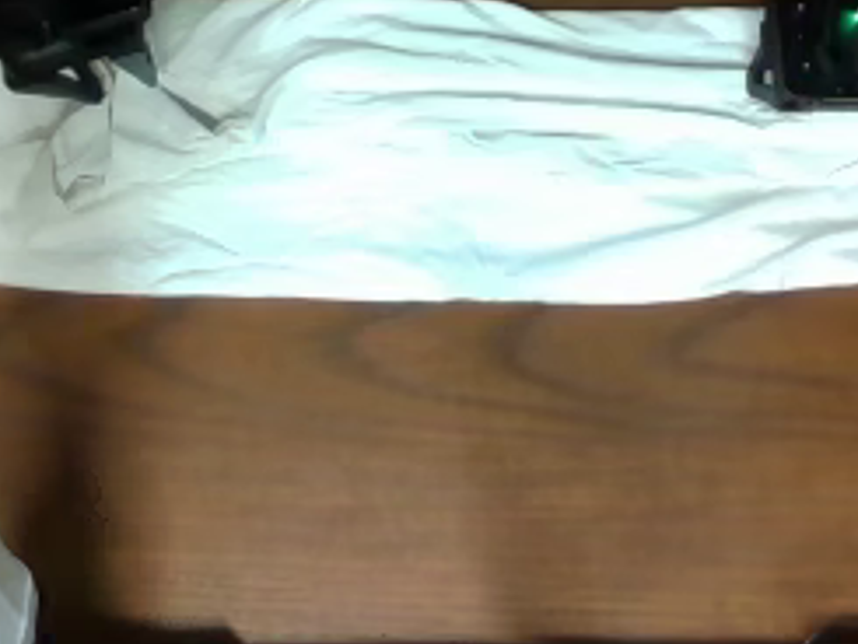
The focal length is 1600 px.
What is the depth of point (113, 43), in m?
0.805
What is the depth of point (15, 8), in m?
0.777
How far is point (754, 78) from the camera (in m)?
0.921
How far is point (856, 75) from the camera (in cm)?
82.0
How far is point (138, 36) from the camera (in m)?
0.807
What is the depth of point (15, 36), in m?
0.799
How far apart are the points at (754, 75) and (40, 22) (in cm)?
40.3
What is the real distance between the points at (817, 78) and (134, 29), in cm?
35.1
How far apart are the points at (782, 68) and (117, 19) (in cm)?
33.9
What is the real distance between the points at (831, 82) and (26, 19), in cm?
41.0
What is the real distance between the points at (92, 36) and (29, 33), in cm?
3.1
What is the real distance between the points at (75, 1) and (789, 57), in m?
0.364
